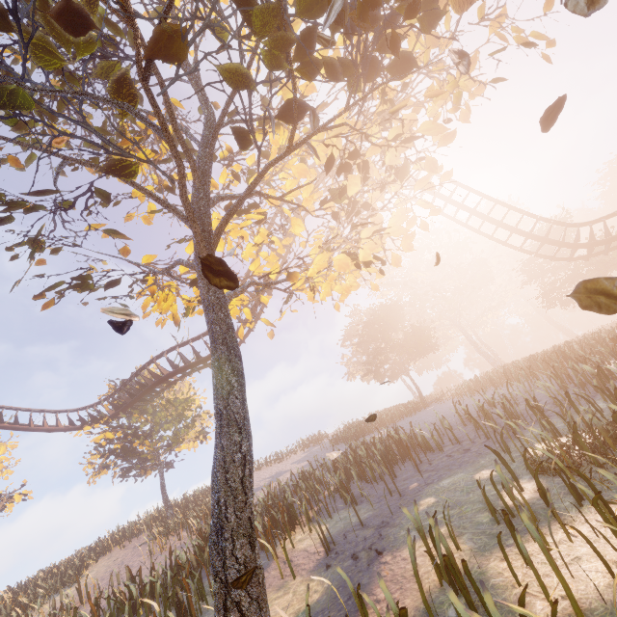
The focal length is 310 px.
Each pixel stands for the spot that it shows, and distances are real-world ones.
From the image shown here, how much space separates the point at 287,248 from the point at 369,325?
17.0 m

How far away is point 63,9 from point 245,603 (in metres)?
5.62

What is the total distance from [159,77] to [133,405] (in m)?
22.7

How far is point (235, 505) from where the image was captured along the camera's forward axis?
10.9ft

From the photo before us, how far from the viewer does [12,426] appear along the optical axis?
22172 millimetres

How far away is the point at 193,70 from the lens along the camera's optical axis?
3.13 metres

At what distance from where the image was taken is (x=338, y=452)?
100 inches

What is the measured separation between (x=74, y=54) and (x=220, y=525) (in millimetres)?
8511

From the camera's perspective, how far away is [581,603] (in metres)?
3.23

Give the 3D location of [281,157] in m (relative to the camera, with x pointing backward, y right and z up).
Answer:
(-4.48, -0.38, 2.19)

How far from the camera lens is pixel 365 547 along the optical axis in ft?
22.0

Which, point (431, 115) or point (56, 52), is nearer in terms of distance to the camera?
point (56, 52)

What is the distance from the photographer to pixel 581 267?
26297 mm

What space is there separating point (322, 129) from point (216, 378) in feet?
12.3

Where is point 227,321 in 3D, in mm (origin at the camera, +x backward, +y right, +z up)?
(-4312, -1139, -182)

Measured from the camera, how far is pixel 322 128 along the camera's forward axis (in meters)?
4.41

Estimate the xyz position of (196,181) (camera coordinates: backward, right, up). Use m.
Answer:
(-4.89, -1.78, 2.01)

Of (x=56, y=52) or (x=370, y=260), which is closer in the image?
(x=56, y=52)

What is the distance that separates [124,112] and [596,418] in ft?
31.0

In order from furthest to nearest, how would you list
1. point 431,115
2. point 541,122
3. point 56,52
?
point 431,115 > point 56,52 > point 541,122

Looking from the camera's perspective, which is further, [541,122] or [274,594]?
[274,594]

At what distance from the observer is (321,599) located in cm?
555

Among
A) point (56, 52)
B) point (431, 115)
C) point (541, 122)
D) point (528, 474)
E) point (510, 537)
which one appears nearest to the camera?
point (541, 122)
